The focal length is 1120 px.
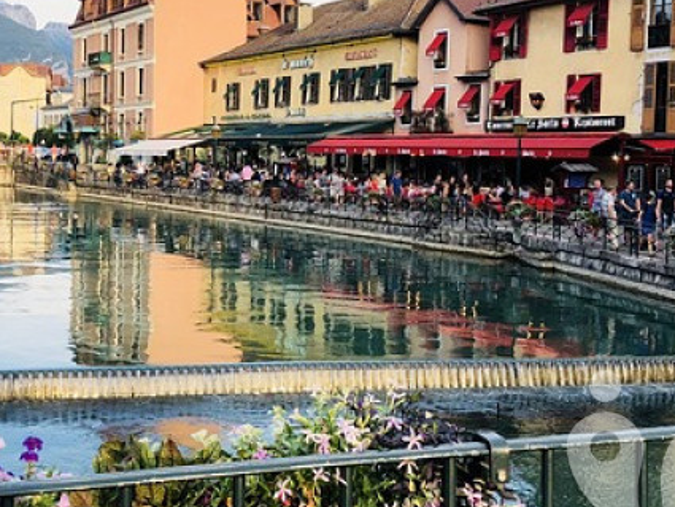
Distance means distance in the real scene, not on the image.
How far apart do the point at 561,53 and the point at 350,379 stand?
93.3 feet

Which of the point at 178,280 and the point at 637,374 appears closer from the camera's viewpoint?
the point at 637,374

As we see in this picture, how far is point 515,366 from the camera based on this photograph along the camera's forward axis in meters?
18.0

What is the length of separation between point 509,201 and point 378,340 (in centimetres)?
1633

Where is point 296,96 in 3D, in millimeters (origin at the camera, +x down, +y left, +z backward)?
(-8615, 2261, -61151)

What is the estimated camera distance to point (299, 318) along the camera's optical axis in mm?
24848

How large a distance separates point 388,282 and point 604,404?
13.8 metres

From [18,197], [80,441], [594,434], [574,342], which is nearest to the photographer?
[594,434]

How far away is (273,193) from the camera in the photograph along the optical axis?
158ft

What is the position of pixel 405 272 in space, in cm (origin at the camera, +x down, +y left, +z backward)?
(55, -198, -3288)

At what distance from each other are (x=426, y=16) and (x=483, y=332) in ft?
100

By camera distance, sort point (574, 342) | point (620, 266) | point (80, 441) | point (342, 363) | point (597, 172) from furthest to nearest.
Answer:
point (597, 172), point (620, 266), point (574, 342), point (342, 363), point (80, 441)

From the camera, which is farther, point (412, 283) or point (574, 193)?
point (574, 193)

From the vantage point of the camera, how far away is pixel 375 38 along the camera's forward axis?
54.5m

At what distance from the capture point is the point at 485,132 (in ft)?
154

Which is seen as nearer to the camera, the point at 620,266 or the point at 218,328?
the point at 218,328

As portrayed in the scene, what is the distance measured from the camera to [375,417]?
4478mm

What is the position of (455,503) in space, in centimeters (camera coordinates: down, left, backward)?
(89, -42, -406)

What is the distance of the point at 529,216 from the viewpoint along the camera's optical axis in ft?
114

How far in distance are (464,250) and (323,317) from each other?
12288 millimetres

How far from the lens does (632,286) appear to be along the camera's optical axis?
1109 inches

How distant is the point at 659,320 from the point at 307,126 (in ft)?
116

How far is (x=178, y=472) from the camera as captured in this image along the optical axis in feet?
10.5
